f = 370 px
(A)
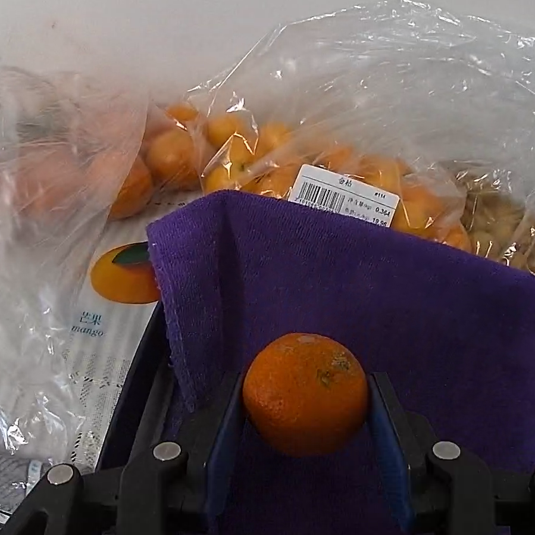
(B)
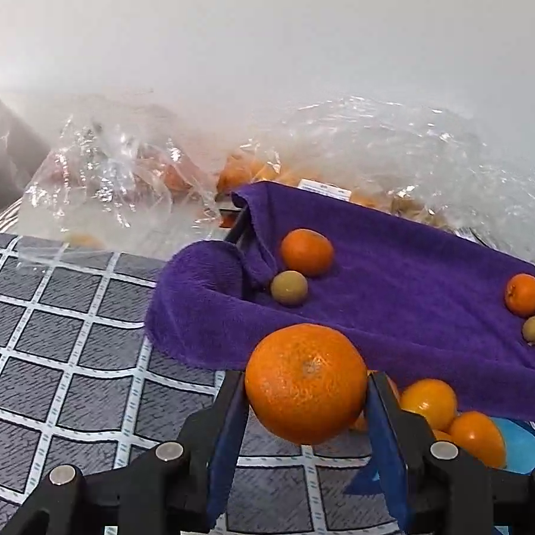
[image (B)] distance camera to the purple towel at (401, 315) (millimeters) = 270
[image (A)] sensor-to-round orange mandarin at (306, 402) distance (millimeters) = 98
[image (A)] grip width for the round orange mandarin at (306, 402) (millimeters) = 37
